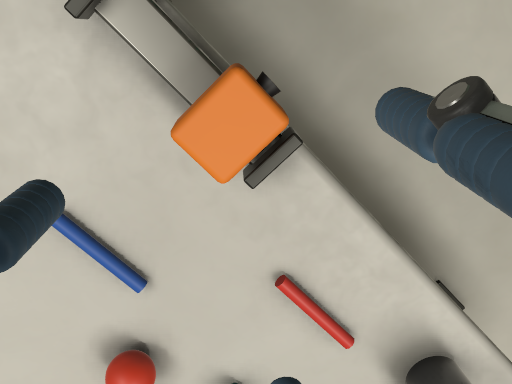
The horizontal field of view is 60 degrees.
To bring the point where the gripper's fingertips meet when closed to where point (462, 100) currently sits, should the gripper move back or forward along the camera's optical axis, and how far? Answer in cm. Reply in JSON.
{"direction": "back", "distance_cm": 6.3}

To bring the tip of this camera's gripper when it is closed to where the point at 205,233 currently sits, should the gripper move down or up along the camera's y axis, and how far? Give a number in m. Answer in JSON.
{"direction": "down", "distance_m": 0.028}

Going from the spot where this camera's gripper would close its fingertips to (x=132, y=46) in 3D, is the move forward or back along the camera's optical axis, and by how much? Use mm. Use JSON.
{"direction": "forward", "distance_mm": 248}

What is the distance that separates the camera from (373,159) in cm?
131.7

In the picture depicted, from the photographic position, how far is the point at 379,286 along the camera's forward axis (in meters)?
0.552

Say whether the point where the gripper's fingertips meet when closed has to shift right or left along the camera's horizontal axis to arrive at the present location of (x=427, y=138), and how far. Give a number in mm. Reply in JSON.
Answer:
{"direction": "right", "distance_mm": 49}

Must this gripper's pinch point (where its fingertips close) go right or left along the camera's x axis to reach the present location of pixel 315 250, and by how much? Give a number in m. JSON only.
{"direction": "right", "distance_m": 0.076}

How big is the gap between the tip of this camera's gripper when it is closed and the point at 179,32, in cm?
30.4

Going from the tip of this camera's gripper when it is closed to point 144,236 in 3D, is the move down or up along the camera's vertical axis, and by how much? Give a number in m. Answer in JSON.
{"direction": "down", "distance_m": 0.031}

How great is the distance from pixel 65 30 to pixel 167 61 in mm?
108

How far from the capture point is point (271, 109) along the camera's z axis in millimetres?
370

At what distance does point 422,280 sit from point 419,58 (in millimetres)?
857

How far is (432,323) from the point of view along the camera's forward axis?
1.889 feet

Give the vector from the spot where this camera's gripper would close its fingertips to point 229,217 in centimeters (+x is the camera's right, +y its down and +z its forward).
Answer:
(-2.6, 0.9, 34.4)

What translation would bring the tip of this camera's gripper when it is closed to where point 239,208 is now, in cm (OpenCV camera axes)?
(-1.4, -0.1, 34.1)

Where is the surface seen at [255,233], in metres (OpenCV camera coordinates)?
(-0.001, 0.048, 0.519)

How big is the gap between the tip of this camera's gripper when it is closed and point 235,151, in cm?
22.2

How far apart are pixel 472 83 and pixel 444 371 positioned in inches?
21.86

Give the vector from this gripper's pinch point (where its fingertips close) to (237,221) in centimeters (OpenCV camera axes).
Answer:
(-1.7, 1.4, 34.6)

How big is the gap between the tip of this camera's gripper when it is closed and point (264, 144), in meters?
0.224
